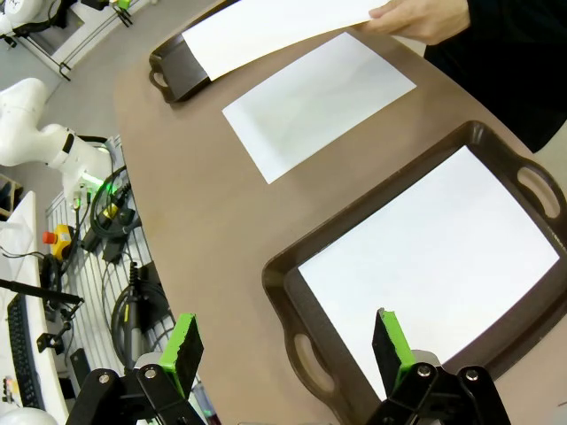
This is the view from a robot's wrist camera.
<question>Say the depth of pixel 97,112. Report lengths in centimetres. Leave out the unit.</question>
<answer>256.7</answer>
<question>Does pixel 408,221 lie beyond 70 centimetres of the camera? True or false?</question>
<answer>False</answer>
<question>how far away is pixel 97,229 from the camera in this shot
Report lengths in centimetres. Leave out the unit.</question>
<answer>75.2</answer>
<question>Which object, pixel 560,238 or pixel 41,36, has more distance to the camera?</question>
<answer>pixel 41,36</answer>
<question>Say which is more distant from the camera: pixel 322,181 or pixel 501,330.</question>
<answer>pixel 322,181</answer>
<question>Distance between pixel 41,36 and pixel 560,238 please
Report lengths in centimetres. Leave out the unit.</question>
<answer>503.5</answer>
